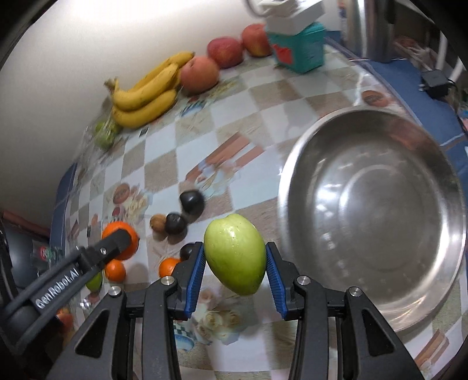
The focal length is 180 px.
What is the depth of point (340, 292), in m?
0.069
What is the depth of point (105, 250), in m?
0.105
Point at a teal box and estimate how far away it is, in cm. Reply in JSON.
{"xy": [290, 52], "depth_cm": 19.3}
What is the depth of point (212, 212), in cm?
20.0
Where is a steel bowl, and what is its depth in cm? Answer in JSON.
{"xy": [371, 203], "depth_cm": 14.2}
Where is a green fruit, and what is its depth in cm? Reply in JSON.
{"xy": [234, 245], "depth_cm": 9.8}
